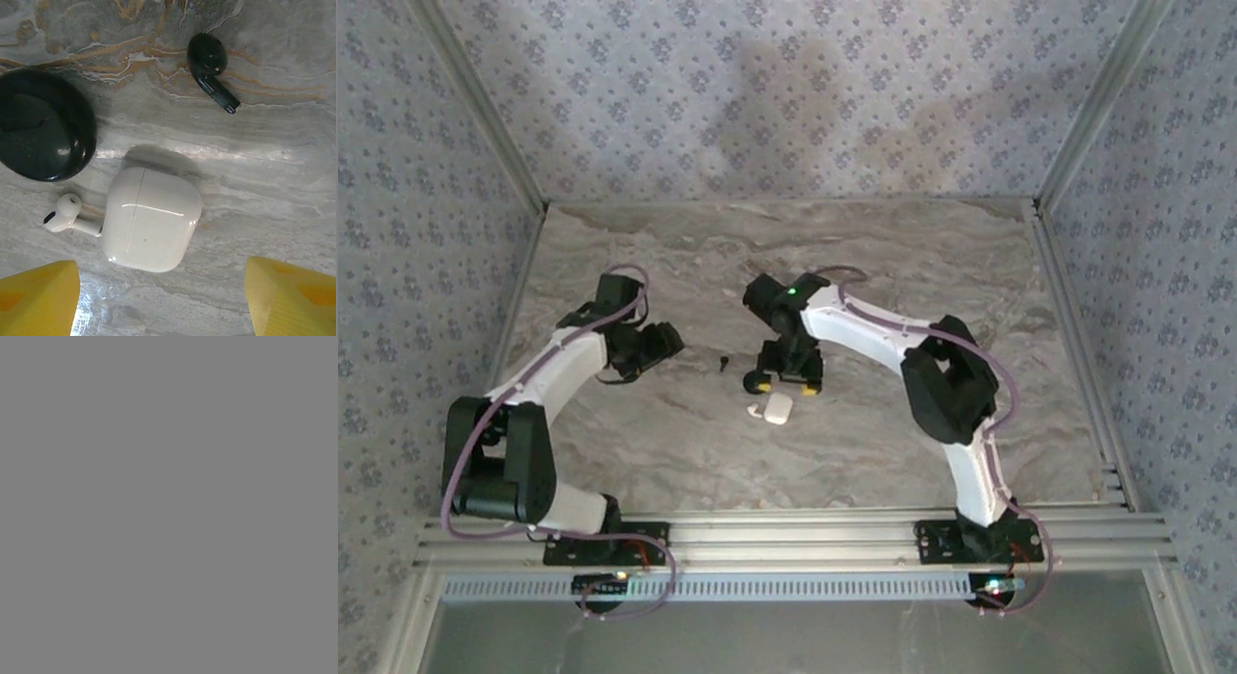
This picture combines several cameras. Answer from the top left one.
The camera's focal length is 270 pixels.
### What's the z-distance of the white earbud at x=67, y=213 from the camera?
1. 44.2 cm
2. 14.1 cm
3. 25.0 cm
2

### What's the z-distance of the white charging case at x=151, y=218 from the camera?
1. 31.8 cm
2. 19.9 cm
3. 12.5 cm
3

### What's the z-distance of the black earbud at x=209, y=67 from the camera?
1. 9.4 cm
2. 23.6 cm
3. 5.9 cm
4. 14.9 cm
1

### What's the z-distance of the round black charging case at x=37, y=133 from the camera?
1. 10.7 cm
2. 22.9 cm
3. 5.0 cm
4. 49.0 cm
1

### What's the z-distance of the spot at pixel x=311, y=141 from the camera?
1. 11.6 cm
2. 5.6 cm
1

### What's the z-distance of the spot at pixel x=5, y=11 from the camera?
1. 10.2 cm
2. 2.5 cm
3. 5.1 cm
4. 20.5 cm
1

